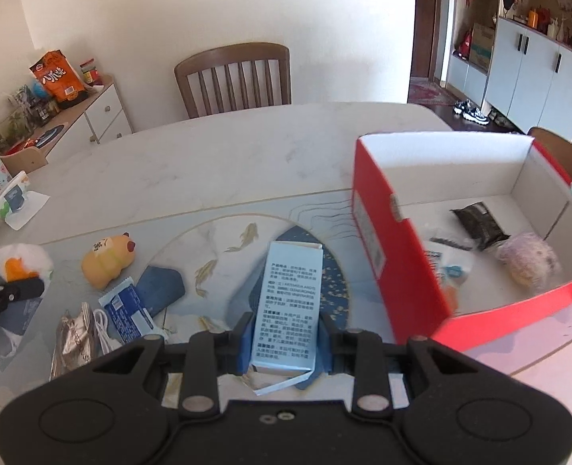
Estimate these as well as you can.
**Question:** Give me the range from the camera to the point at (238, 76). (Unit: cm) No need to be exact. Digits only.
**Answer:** 110

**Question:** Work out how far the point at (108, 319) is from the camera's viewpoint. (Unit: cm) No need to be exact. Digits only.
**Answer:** 29

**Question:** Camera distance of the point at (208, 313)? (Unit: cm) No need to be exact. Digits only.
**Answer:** 30

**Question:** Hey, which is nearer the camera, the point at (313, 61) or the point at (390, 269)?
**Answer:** point at (390, 269)

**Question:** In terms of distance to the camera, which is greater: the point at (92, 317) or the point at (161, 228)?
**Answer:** point at (161, 228)

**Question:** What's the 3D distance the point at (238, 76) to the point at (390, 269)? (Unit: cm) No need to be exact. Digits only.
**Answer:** 112

